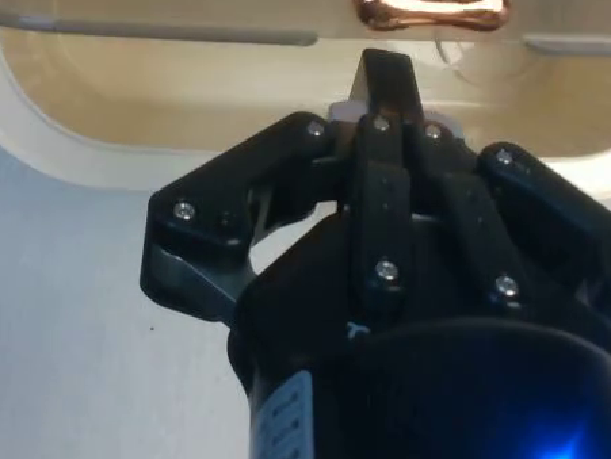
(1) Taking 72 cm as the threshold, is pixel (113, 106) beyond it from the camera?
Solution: no
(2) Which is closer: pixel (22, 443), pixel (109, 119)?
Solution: pixel (109, 119)
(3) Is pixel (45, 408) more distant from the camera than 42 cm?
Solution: yes
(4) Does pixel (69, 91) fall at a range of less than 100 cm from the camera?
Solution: yes
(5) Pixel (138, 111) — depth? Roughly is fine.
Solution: approx. 47 cm
